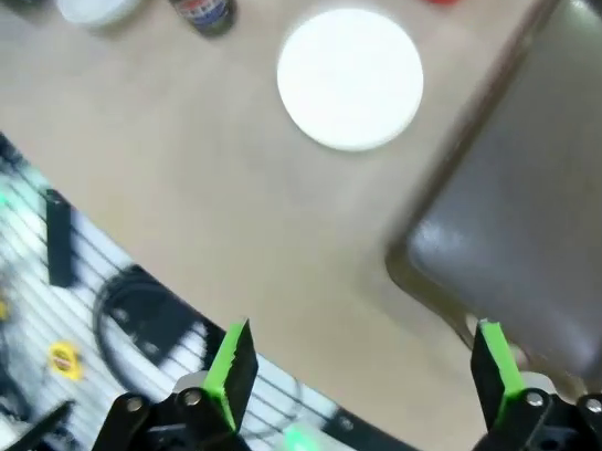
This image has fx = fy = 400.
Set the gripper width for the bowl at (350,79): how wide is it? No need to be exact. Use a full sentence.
The span of the bowl at (350,79) from edge to edge is 117 mm.
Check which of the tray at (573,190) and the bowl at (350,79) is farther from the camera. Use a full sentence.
Between the bowl at (350,79) and the tray at (573,190), the one that lies farther from the camera is the tray.
